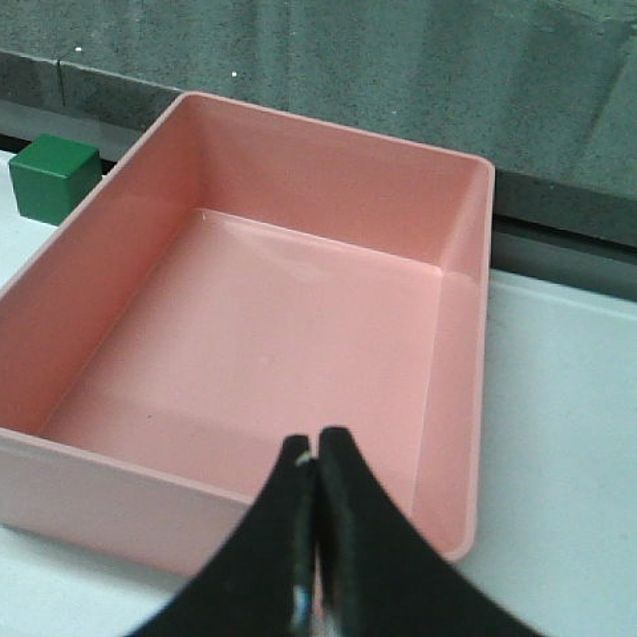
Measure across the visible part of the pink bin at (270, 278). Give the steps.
Real size ~ 23.8 cm
Opposite edges: (3, 289), (480, 400)
Size in the image = sqrt((480 - 3)**2 + (400 - 289)**2) = 490 px
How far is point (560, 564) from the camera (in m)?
0.36
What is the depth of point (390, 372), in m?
0.45
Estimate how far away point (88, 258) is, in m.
0.39
